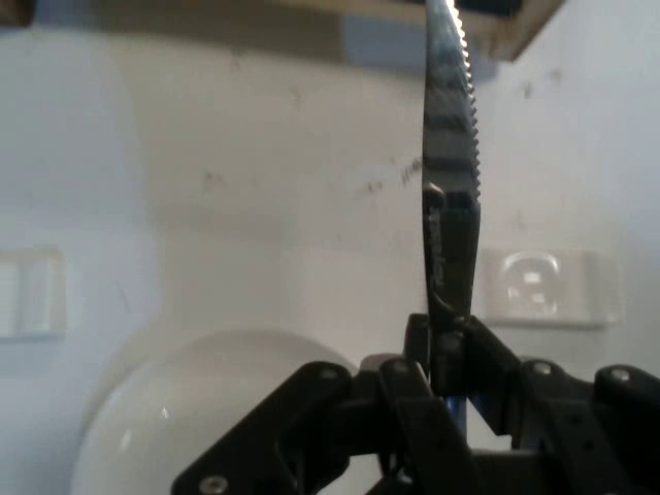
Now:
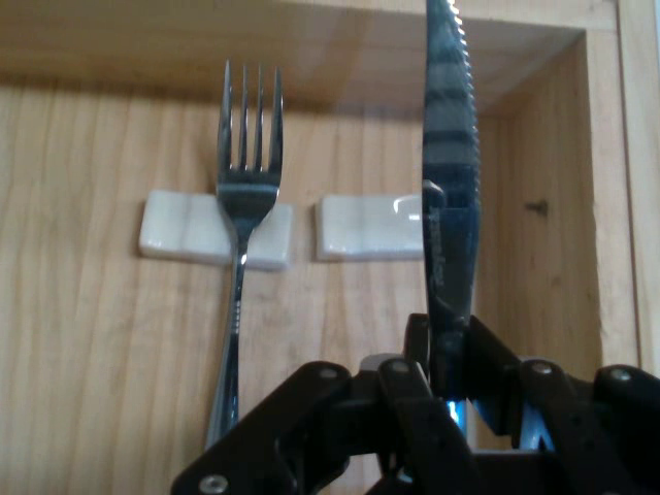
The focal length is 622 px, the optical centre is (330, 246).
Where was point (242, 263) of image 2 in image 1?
out of view
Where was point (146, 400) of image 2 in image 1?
out of view
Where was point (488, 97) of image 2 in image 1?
out of view
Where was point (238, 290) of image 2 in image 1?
out of view
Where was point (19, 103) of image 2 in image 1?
out of view
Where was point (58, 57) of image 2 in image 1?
out of view
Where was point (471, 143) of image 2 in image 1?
moved
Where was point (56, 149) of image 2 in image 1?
out of view
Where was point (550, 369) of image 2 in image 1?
on the gripper
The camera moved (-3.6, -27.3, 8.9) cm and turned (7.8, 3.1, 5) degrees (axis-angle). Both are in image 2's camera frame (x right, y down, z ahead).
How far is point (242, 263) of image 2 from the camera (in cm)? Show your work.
In image 1: out of view, so can't triangulate
Depth ≈ 30.9 cm
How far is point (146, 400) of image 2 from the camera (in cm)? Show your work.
In image 1: out of view, so can't triangulate
Depth ≈ 30.5 cm
